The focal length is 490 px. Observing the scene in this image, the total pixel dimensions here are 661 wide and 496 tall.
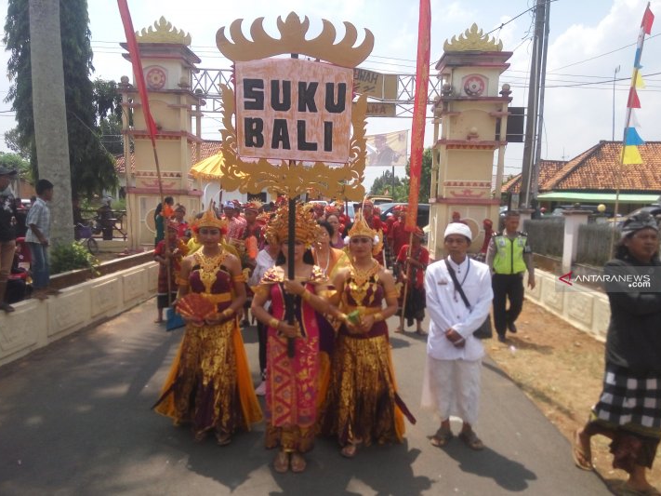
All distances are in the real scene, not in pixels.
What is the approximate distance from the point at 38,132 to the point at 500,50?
12.3 metres

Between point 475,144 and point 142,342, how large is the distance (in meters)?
11.3

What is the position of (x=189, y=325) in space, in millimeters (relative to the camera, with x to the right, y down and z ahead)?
(-1144, 624, 3993)

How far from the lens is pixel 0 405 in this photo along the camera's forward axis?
450 cm

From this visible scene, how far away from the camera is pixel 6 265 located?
19.0 feet

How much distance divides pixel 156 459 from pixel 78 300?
424cm

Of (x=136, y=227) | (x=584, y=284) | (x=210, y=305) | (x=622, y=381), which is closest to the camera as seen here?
(x=622, y=381)

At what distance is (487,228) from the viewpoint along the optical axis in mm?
11456

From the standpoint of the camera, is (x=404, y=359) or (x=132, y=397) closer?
(x=132, y=397)

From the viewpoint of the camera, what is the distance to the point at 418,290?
7.20m

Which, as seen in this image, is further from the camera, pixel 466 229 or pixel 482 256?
pixel 482 256

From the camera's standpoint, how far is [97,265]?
8629 millimetres

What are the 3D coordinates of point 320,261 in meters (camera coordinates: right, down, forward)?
(-0.11, 0.15, 5.24)

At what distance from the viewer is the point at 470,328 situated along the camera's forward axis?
12.0 ft

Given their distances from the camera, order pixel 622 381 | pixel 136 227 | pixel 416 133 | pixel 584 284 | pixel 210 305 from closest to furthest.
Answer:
pixel 622 381
pixel 210 305
pixel 416 133
pixel 584 284
pixel 136 227

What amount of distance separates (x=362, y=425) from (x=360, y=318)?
0.88 m

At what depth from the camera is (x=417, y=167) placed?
4729 millimetres

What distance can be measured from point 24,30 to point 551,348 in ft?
60.4

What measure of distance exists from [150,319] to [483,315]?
5.93m

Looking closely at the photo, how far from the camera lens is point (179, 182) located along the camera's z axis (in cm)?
1490

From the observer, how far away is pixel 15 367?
5.47 m

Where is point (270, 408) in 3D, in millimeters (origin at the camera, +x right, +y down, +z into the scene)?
(-431, 1141, 3522)

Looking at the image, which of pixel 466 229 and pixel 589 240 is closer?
pixel 466 229
